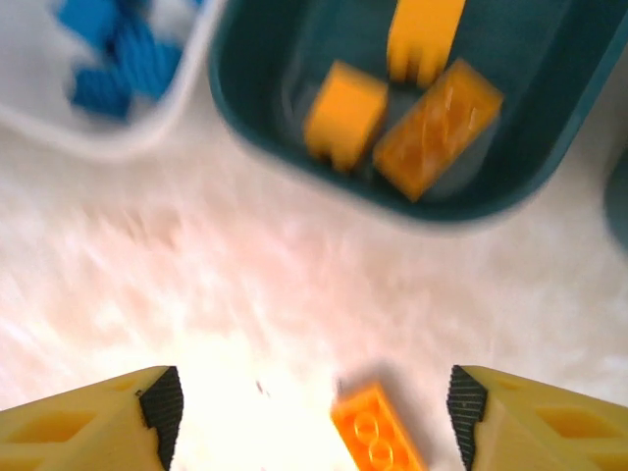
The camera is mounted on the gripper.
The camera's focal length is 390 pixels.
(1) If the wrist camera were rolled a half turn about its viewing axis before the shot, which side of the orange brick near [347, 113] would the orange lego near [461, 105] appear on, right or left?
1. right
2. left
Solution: 2. left
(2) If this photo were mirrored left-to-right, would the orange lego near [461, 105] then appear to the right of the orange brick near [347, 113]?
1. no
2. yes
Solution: 1. no
